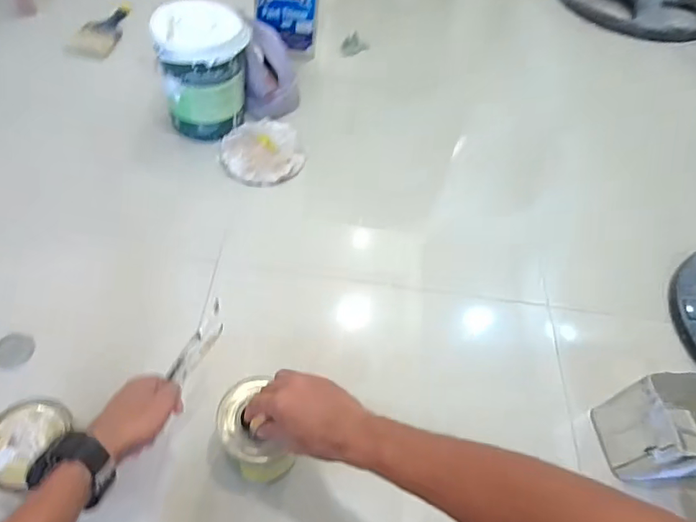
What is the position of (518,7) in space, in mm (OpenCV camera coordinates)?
(724, -1096, 2194)

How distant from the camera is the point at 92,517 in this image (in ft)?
1.920

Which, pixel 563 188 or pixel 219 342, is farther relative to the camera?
pixel 563 188

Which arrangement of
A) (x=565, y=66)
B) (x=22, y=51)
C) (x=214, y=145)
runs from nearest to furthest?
(x=214, y=145) < (x=22, y=51) < (x=565, y=66)

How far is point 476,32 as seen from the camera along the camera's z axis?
2.325 metres

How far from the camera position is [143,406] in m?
0.429

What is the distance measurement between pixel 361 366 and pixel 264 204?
0.331 m

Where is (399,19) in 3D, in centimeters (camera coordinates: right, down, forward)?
(17.2, -84.2, 173.0)

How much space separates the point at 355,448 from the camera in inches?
17.42

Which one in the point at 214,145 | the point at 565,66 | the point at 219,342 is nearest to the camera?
the point at 219,342

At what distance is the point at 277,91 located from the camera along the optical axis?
41.33 inches

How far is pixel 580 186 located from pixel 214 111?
58.00 inches

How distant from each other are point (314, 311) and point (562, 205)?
1472mm

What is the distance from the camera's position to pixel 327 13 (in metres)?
2.387

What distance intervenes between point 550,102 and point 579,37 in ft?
0.822

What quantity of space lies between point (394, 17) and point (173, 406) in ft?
5.386

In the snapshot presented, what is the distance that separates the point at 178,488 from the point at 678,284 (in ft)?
3.013

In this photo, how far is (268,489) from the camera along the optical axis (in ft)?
2.141

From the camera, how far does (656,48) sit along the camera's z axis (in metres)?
1.731

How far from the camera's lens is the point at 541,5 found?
2133 mm

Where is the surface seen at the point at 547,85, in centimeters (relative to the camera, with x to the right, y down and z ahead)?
(82.9, -74.1, 215.2)

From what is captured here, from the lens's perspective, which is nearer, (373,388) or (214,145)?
(373,388)

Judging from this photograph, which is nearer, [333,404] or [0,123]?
[333,404]
